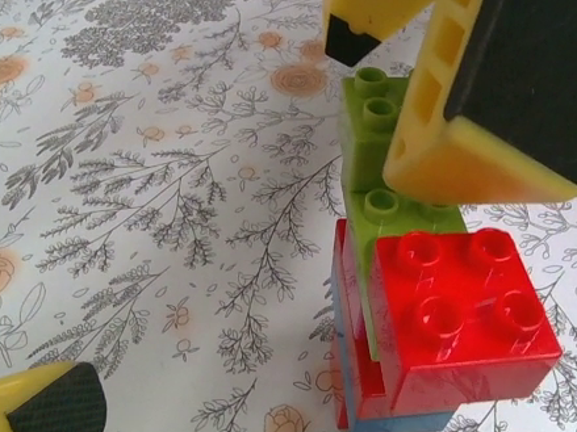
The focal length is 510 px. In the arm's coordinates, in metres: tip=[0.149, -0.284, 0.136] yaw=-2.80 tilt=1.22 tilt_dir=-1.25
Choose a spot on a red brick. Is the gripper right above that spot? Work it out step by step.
Red brick: pixel (467, 317)
Where the gripper would land: below the picture
Gap right in the picture ≈ 0.024 m
Gap up in the picture ≈ 0.014 m
Picture right, in the arm's axes = (cos(yaw), sin(yaw)) = (cos(-2.80), sin(-2.80)) = (-0.942, -0.335)
Picture up, in the arm's axes = (-sin(yaw), cos(yaw)) = (0.335, -0.942)
Move = gap right × picture right + gap up × picture up = 0.024 × (-0.942, -0.335) + 0.014 × (0.335, -0.942) = (-0.018, -0.021) m
Goal = tip + move = (0.149, -0.284) + (-0.018, -0.021) = (0.131, -0.305) m
Length of the move = √((-0.018)² + (-0.021)²) = 0.028 m
Lined up (within 0.02 m)? 0.028 ≥ 0.02, so no
